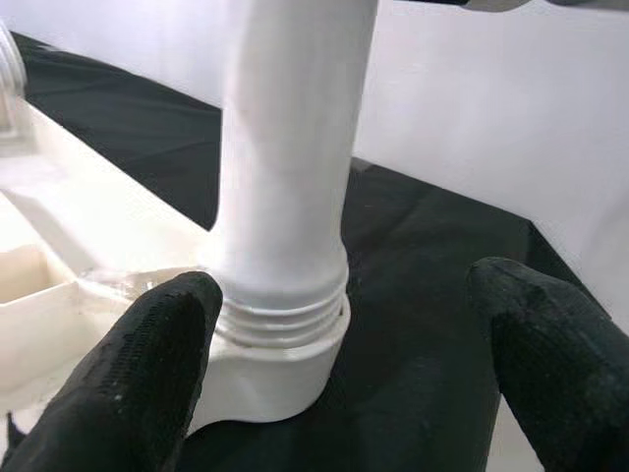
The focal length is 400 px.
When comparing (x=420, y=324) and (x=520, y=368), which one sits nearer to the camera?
(x=520, y=368)

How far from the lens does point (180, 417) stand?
71 millimetres

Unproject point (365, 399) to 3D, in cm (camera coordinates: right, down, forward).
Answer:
(2.0, 7.4, 18.4)

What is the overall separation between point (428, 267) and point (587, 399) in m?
0.22

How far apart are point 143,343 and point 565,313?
7.3 centimetres

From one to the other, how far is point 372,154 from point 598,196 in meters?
0.20

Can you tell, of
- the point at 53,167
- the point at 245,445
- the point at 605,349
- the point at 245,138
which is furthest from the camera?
the point at 53,167

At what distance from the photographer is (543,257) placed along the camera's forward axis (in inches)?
13.27

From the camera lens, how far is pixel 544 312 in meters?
0.07

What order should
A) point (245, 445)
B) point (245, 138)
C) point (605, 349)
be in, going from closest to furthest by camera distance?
1. point (605, 349)
2. point (245, 138)
3. point (245, 445)

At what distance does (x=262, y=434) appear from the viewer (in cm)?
16.3

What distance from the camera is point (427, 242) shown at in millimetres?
313

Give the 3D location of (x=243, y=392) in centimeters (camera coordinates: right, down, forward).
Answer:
(-2.9, 5.9, 15.2)

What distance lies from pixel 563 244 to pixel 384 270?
0.18 meters

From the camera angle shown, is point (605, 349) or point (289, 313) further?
point (289, 313)

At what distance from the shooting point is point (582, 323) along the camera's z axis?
6.7 centimetres

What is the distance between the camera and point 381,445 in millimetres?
166

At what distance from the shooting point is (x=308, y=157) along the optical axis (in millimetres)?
114

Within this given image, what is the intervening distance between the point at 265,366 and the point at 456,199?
29.6 cm

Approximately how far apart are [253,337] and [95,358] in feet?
0.25

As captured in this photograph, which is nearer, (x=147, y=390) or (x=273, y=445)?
(x=147, y=390)

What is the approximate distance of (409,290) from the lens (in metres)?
0.26

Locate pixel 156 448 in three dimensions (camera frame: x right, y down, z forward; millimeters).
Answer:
(-26, 33, 62)
